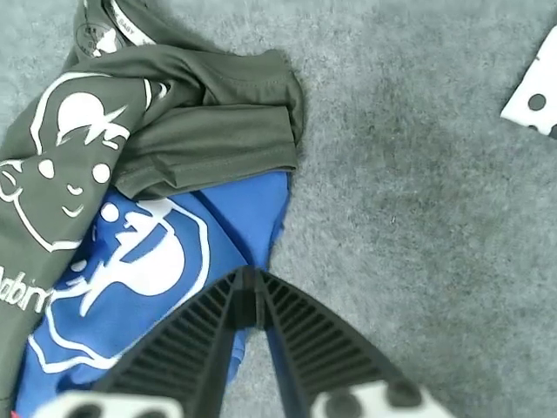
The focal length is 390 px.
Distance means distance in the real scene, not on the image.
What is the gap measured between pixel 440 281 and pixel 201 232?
160 millimetres

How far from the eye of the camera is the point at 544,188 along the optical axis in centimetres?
25.8

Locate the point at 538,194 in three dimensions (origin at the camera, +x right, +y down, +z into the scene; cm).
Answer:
(17.1, -1.0, 25.8)

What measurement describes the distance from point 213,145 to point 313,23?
115mm

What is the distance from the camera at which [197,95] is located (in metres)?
0.264

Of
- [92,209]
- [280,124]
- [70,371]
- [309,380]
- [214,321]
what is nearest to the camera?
[309,380]

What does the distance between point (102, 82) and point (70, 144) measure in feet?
0.158

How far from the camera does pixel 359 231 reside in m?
0.268

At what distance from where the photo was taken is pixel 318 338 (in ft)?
0.306

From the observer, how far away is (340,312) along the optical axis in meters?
0.267

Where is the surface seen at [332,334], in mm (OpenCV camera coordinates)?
(13, 30, 94)

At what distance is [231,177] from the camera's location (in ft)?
0.804

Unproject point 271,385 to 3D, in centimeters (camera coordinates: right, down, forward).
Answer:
(-0.4, 12.0, 26.9)

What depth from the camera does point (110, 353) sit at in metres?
0.194

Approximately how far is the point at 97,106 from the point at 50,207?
0.070 meters

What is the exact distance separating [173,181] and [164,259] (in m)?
0.051

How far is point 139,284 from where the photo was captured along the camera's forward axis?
20.7cm

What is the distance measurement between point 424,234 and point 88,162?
216 mm

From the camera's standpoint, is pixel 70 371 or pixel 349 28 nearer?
pixel 70 371

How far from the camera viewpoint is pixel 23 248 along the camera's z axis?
0.246m

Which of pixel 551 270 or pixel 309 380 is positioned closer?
pixel 309 380

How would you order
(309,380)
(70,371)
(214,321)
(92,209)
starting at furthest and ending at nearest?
(92,209) > (70,371) > (214,321) > (309,380)

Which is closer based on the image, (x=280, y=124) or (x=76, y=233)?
(x=76, y=233)
